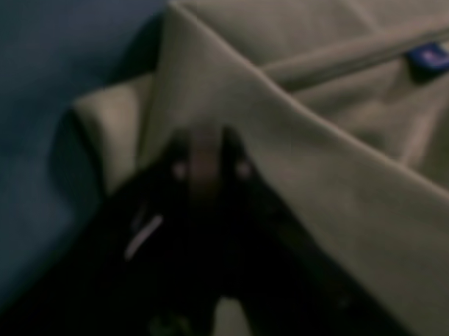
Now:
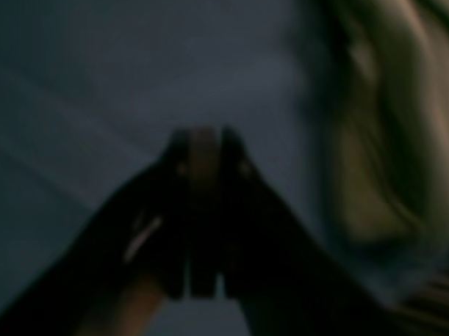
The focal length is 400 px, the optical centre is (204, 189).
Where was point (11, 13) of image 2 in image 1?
out of view
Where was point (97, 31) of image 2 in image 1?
out of view
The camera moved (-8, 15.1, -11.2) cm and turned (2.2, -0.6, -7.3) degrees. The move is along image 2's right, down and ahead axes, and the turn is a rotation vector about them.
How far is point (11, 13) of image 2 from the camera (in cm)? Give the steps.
In image 1: out of view, so can't triangulate
Depth ≈ 17.1 cm
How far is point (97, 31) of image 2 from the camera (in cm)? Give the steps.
In image 1: out of view, so can't triangulate
Depth ≈ 18.4 cm
